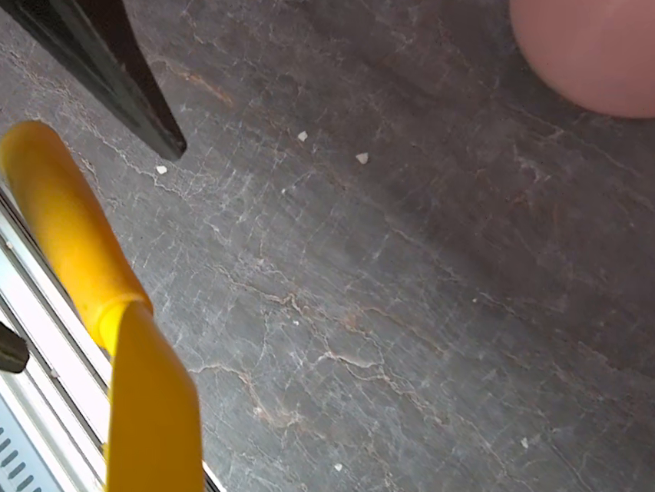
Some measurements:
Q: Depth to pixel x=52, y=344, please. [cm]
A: 38.1 centimeters
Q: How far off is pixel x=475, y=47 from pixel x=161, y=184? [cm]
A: 25.7 centimeters
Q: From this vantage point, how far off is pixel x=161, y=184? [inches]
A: 16.0 inches
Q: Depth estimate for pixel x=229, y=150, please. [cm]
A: 41.5 centimeters
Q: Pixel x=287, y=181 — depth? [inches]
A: 16.3 inches
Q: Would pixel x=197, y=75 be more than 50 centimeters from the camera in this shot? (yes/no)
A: No
